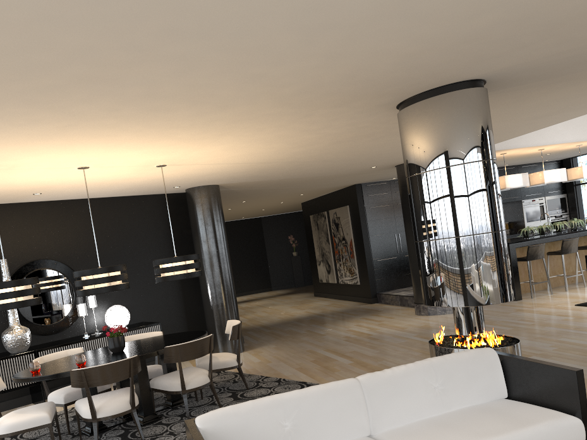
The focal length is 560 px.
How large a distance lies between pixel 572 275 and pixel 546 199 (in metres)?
4.29

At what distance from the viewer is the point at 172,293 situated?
8967mm

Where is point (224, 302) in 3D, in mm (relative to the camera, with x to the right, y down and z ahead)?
(-1097, 1308, 8797)

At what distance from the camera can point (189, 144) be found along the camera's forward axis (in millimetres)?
5509

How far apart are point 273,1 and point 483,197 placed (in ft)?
8.82

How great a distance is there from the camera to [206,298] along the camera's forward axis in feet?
29.0

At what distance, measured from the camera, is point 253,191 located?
11.0 meters

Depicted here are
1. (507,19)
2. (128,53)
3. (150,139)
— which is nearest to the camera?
(128,53)

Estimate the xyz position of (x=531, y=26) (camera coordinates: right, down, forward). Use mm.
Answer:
(1450, -1178, 3528)

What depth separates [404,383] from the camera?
10.6 feet

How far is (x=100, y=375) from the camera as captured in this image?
16.2 ft

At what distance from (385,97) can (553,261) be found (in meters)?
7.85

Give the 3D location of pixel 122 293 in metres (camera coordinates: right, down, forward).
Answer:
(-2.61, 1.12, 8.43)

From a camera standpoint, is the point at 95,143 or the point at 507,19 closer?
the point at 507,19

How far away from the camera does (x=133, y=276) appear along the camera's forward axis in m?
8.59

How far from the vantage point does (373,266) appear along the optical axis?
41.3 ft

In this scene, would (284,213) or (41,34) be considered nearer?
(41,34)

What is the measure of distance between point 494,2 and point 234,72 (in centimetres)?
153

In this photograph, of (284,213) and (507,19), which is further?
(284,213)

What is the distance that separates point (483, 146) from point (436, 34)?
58.4 inches

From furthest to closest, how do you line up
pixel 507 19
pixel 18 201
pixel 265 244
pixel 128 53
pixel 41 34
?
1. pixel 265 244
2. pixel 18 201
3. pixel 507 19
4. pixel 128 53
5. pixel 41 34

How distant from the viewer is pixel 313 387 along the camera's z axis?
3138 millimetres

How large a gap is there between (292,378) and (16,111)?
4.38 m
